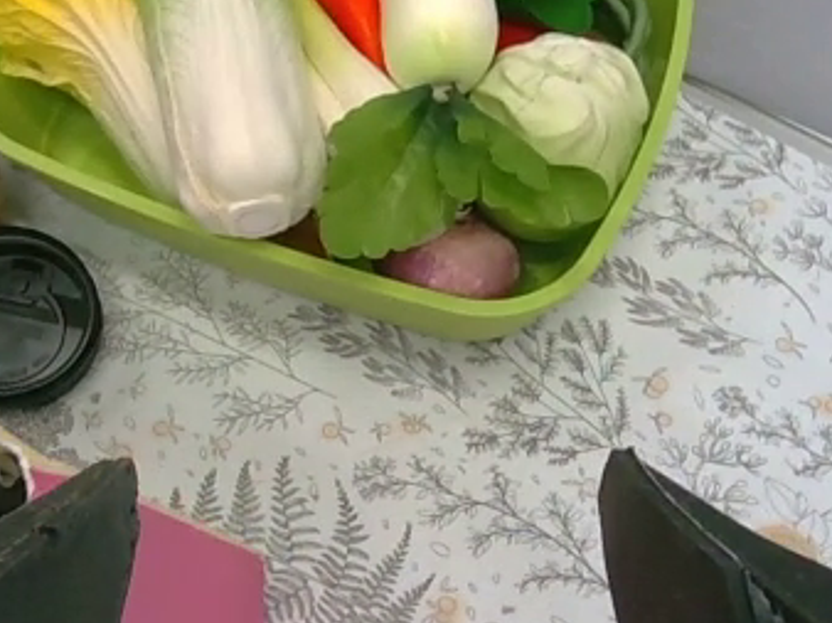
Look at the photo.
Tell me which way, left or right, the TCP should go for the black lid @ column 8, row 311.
left

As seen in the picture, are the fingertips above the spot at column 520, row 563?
yes

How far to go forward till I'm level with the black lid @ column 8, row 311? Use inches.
10.3 in

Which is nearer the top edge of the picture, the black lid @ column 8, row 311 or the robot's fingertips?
the black lid @ column 8, row 311

